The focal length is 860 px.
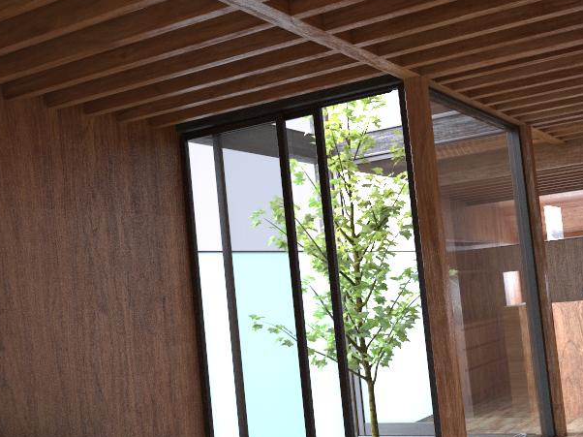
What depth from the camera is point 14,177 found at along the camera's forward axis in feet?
13.9

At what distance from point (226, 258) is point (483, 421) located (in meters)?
1.81

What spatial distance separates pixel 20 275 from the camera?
13.8 ft

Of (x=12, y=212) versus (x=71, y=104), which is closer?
(x=12, y=212)

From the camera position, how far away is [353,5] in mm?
3615

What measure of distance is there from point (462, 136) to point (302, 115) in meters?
1.04

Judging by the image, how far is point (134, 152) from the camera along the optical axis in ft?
16.6

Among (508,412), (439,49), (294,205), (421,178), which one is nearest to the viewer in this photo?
(439,49)

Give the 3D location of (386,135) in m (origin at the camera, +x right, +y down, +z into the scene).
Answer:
(0.77, -0.68, 7.01)

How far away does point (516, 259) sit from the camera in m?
6.04

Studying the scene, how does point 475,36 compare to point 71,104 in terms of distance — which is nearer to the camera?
point 475,36

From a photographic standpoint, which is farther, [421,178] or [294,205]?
[294,205]

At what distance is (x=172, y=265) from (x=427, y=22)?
90.1 inches

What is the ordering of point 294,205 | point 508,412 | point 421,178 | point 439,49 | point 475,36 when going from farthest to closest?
point 508,412, point 294,205, point 421,178, point 439,49, point 475,36

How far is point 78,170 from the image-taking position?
4645 mm

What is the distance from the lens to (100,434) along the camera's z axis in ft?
14.8

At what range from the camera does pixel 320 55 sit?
404 centimetres

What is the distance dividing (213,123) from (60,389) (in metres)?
1.88

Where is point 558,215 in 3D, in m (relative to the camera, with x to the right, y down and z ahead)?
(2.97, -0.03, 9.62)

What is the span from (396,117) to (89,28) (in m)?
3.77

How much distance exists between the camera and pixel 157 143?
17.3 feet

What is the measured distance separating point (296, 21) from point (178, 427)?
2.67 metres

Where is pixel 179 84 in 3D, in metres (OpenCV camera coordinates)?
(-0.58, -0.69, 4.42)
